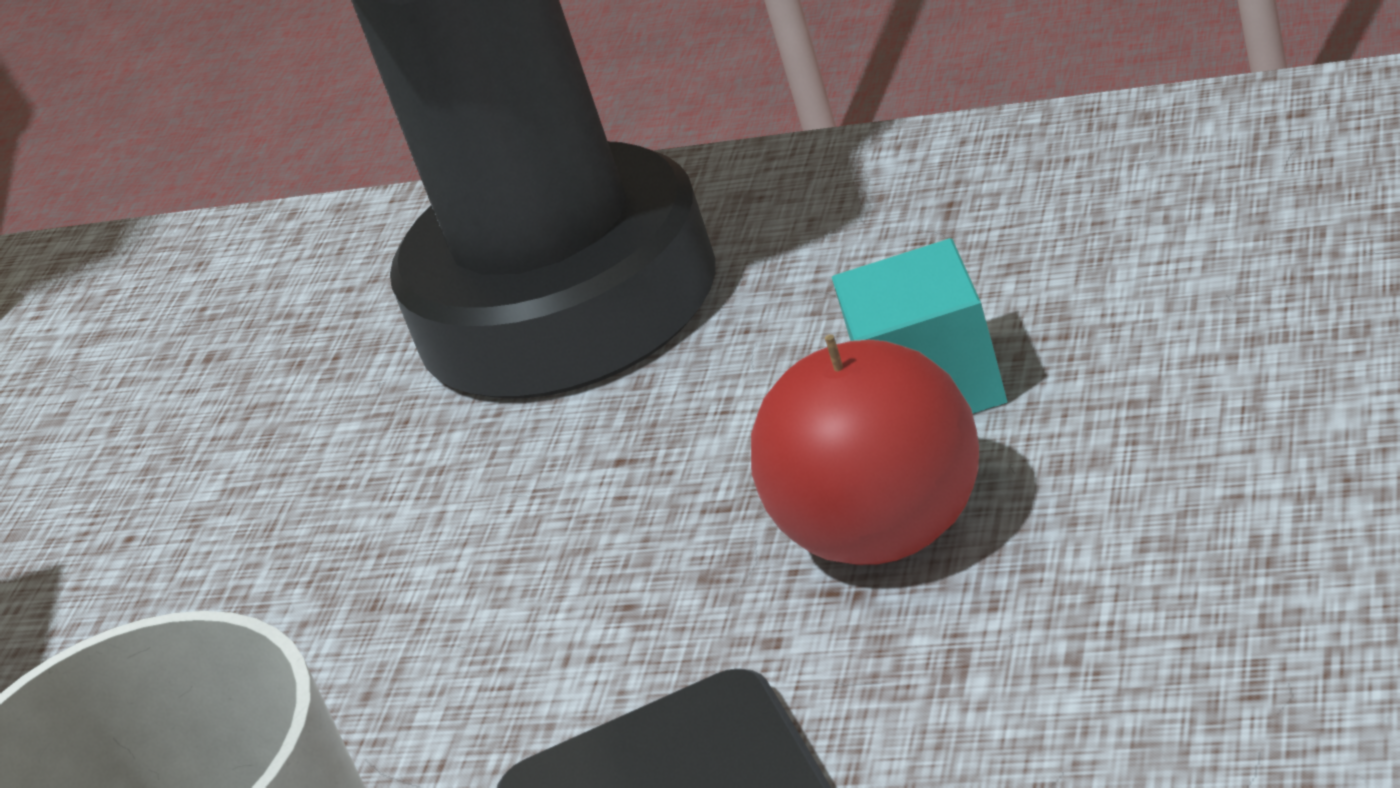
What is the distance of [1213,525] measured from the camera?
699mm

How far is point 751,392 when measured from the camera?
0.806 meters

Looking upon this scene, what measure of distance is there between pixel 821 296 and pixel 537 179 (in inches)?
3.80

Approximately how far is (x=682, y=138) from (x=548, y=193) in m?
1.605

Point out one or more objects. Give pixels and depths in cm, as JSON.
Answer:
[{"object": "cube", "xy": [926, 315], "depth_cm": 74.7}]

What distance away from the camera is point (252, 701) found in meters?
0.623

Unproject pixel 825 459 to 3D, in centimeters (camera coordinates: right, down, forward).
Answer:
(3.2, 1.7, 69.1)

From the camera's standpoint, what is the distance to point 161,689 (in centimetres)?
62.5

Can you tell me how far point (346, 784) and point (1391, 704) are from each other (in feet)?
0.795

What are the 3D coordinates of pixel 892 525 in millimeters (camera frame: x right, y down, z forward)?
(50, 34, 695)

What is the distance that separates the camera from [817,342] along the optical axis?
0.818 metres

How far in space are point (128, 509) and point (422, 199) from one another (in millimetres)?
173

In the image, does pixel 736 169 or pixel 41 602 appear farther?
pixel 736 169

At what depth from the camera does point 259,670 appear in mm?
613

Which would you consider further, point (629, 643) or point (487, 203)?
point (487, 203)

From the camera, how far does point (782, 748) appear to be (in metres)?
0.664

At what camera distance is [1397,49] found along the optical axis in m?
2.202

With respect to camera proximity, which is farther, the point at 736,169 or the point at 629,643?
the point at 736,169
